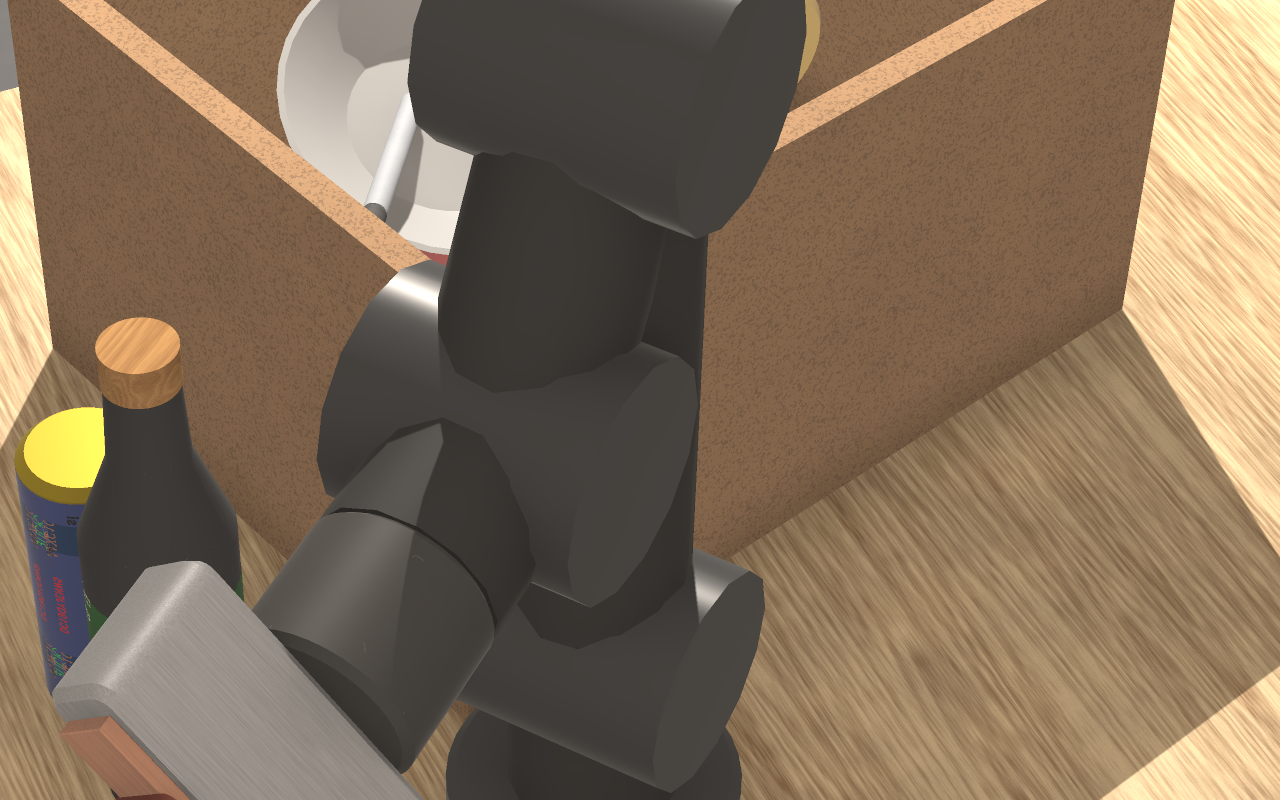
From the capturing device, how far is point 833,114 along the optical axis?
1.280 meters

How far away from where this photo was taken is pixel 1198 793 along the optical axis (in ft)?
4.320

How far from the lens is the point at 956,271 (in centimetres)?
140.8

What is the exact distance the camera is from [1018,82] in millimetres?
1359

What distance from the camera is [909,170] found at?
1337mm

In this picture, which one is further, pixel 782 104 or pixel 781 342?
pixel 781 342

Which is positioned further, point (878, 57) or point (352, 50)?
point (878, 57)

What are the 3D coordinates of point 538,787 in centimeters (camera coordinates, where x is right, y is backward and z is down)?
(-3.9, -124.2, 14.8)

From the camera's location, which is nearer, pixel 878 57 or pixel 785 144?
pixel 785 144

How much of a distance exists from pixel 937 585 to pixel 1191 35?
16.95 inches

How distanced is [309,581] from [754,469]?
402mm

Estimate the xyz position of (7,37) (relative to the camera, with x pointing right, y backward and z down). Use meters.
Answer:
(-0.620, -3.184, -0.356)

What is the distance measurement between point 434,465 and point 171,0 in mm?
438

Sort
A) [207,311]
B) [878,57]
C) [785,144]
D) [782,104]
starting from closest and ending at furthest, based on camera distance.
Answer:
[782,104]
[785,144]
[207,311]
[878,57]

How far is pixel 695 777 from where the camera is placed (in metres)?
1.270

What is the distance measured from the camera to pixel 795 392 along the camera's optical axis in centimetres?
137.0

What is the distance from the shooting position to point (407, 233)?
136.2 cm

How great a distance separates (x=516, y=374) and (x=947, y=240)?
39.0 centimetres

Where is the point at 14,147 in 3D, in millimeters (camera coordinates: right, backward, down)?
(-308, -1600, -124)

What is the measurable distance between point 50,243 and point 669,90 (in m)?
0.535

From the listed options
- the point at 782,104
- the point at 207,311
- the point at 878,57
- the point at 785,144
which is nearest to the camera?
the point at 782,104

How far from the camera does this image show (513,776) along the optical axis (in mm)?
1259

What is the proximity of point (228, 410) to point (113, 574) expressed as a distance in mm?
190
